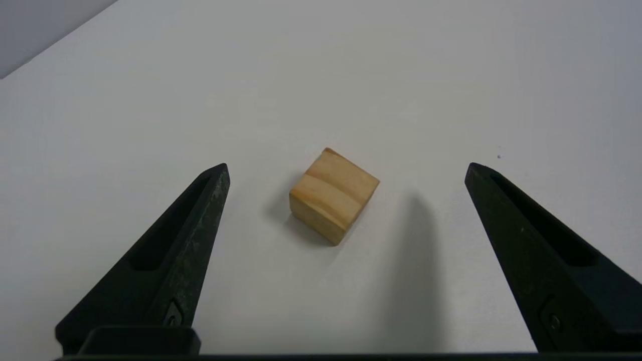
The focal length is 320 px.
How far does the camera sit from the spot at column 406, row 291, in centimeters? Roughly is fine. I'd say 13 centimeters.
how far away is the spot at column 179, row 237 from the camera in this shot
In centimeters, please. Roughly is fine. It's 8 centimeters away.
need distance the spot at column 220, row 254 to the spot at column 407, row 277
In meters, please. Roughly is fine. Roughly 0.08 meters.
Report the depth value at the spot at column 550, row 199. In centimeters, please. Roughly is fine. Depth: 15 centimeters.
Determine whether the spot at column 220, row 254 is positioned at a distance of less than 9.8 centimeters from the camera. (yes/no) No.
